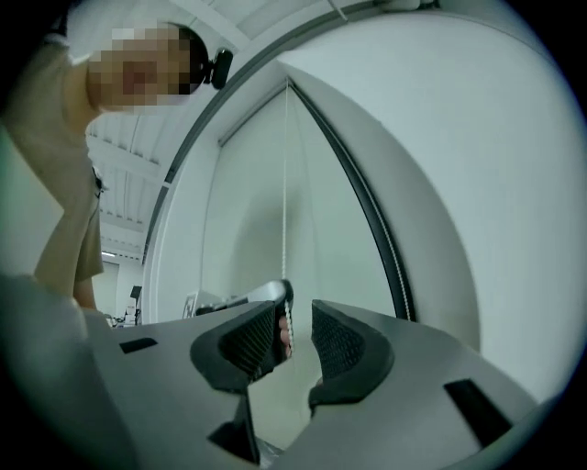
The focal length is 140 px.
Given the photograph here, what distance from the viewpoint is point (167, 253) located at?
509 millimetres

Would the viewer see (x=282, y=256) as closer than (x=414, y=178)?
No

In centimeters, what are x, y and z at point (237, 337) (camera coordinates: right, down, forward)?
(-3.0, 5.6, 6.3)

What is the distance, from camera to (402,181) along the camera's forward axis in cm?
23.1

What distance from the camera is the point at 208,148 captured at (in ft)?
3.006

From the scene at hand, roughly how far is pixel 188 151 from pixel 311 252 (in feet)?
5.728

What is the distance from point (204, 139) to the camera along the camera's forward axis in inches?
35.02

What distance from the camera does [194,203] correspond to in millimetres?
713

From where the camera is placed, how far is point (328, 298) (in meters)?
0.256

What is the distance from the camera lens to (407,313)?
6.79 inches

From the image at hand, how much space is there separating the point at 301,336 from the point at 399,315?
0.198m

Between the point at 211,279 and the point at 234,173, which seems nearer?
the point at 211,279

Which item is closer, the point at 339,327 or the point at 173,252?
the point at 339,327

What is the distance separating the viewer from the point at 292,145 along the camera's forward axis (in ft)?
1.519

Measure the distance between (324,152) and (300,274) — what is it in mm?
345

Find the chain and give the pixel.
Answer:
[284,228]

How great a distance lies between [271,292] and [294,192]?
30.8 centimetres

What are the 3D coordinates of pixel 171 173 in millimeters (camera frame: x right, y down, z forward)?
(-1646, -834, 1440)
